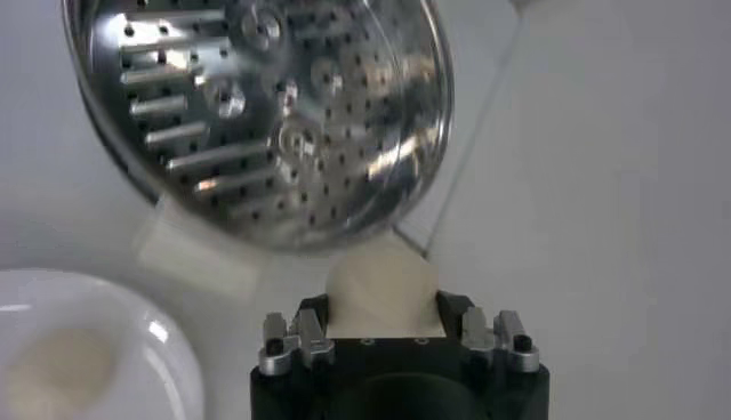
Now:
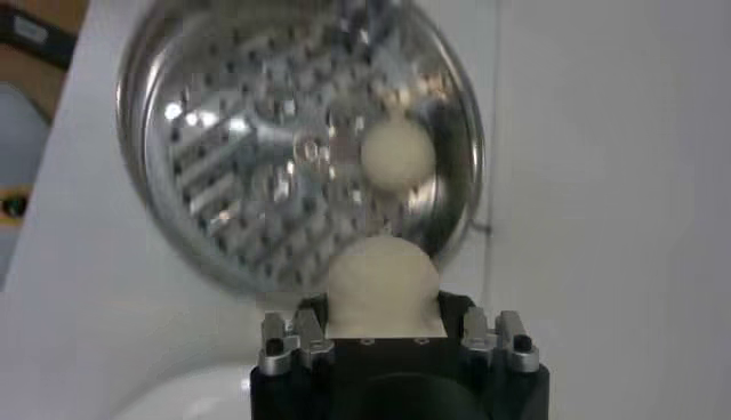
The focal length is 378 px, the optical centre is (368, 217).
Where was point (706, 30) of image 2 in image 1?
[664, 133]
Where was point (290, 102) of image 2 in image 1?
[275, 28]
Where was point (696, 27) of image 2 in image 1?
[657, 129]
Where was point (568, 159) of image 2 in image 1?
[517, 210]
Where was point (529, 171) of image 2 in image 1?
[479, 212]
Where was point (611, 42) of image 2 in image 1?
[587, 121]
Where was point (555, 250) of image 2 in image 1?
[477, 290]
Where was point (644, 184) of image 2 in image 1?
[576, 250]
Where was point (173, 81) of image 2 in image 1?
out of view
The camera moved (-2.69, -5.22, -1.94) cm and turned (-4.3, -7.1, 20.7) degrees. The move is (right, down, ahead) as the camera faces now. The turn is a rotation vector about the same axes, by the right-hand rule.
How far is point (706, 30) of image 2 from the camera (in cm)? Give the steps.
Match in image 1: (664, 133)
Lens distortion: small
Without the rotation = (664, 133) rotated by (4.3, 7.1, -20.7) degrees = (695, -32)
Disparity in y = -32 − 30 = -62 px
Pixels from centre = -32 − 217 = -249 px
Depth = (focal length × move down − pixels from centre × move ahead) / disparity = (378 × (-5.22) − (-249) × (-1.94)) / (-62) = (-1973.16 − 483.06) / (-62) = -2456.22 / (-62) = 39.6 cm
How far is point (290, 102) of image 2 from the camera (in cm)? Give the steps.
Match in image 1: (275, 28)
Lens distortion: small
Without the rotation = (275, 28) rotated by (4.3, 7.1, -20.7) degrees = (255, 37)
Disparity in y = 37 − 102 = -65 px
Pixels from centre = 37 − 217 = -180 px
Depth = (focal length × move down − pixels from centre × move ahead) / disparity = (378 × (-5.22) − (-180) × (-1.94)) / (-65) = (-1973.16 − 349.2) / (-65) = -2322.36 / (-65) = 35.7 cm
